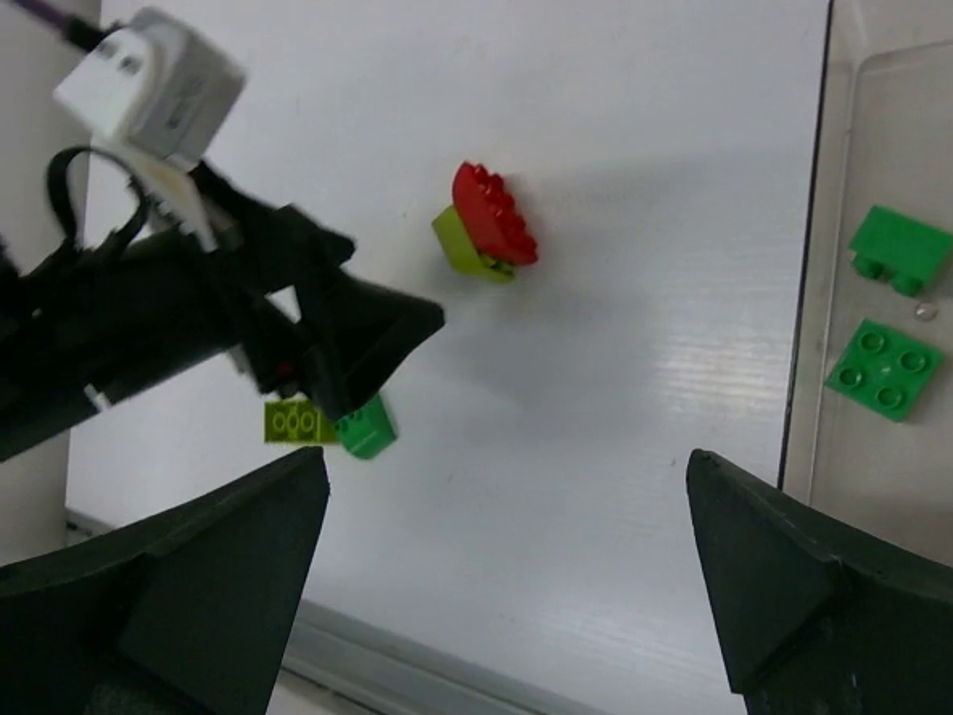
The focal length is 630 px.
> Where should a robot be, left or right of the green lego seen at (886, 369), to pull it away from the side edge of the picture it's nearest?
left
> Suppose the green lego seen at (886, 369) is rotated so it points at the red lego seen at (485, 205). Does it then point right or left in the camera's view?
left
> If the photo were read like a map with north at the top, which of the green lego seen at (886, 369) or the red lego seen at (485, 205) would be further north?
the red lego
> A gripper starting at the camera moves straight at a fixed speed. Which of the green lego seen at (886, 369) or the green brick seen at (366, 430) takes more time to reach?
the green brick
